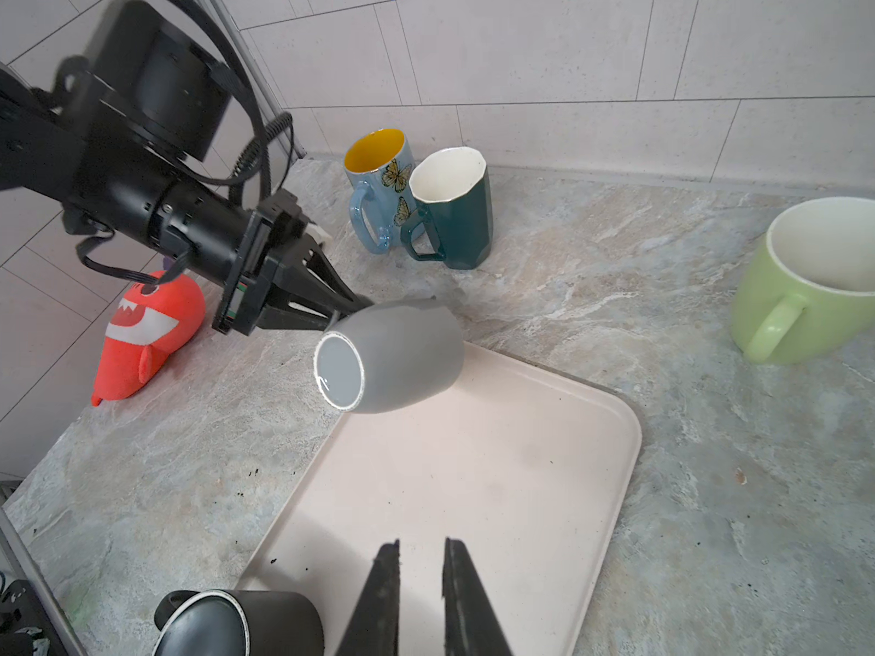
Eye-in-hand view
Where would the handle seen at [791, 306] be in the camera's coordinate system (x right, y up, z backward)? Give x, y, z in m.
0.243, 0.029, -0.241
